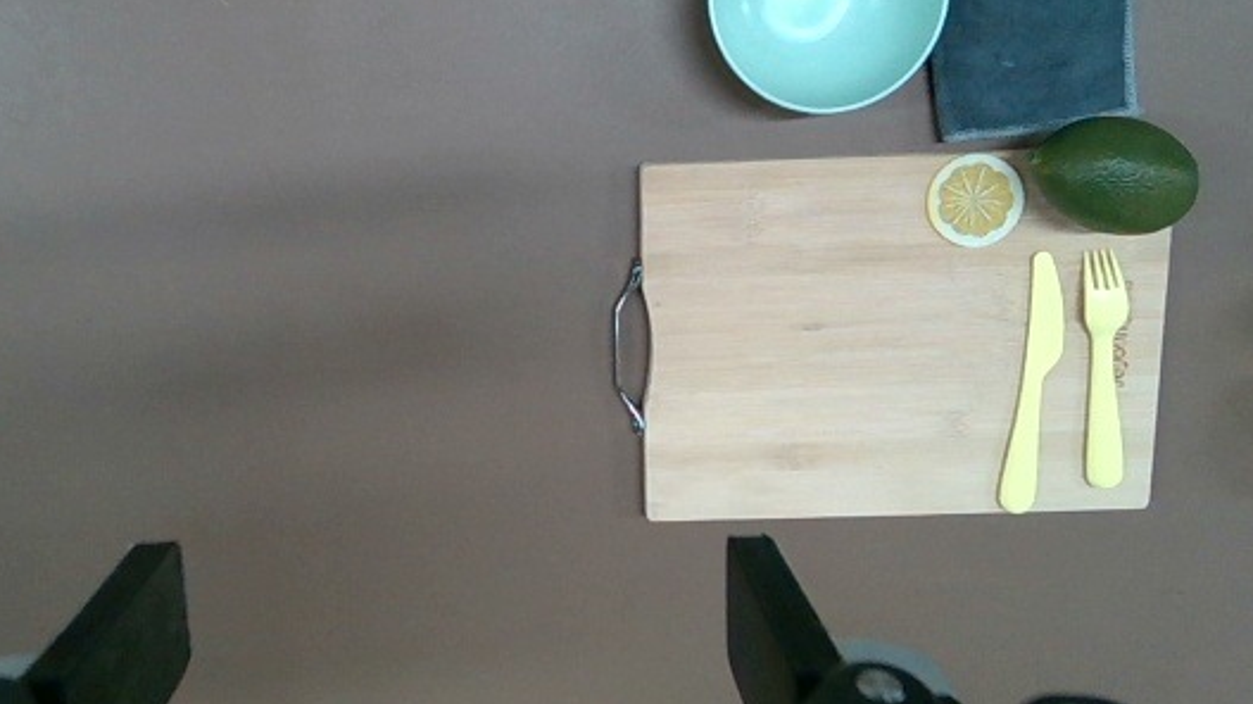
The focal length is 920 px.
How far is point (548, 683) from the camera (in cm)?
63.8
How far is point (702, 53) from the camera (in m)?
0.56
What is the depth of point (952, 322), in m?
0.58
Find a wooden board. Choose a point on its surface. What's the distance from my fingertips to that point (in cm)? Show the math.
Where the fingertips would meet: at (458, 552), depth ≈ 16.4 cm
Wooden board: at (838, 350), depth ≈ 58.5 cm
Ahead = object depth - fingertip depth = 58.5 - 16.4 = 42.1 cm
Right of the fingertips ≈ 21.4 cm
Down from the fingertips ≈ 2.5 cm
Distance = sqrt(ahead^2 + right^2 + down^2) = sqrt(42.1^2 + 21.4^2 + 2.5^2) = 47.3 cm
